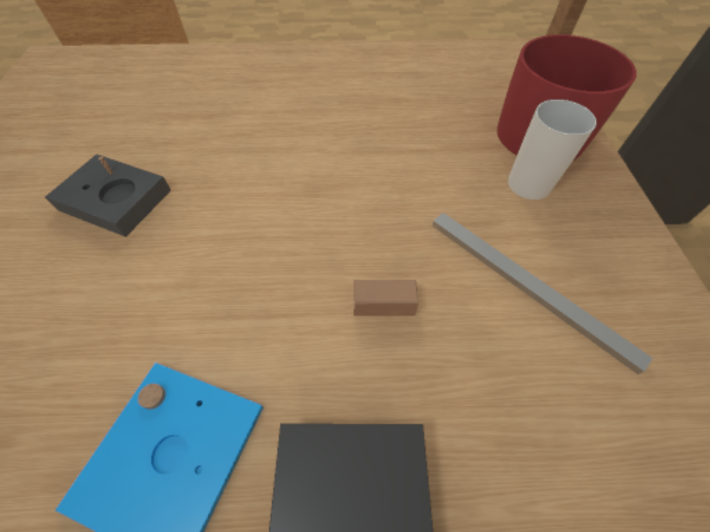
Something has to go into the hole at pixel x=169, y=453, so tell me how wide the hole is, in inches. 1
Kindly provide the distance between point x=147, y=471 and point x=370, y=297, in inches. 9
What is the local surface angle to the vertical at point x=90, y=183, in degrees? 87
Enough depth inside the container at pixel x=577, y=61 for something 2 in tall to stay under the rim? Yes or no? yes
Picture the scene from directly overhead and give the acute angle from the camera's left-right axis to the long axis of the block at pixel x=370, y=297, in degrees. 0
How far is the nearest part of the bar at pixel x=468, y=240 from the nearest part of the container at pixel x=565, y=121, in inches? 4
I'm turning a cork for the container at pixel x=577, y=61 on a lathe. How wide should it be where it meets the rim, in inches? 5
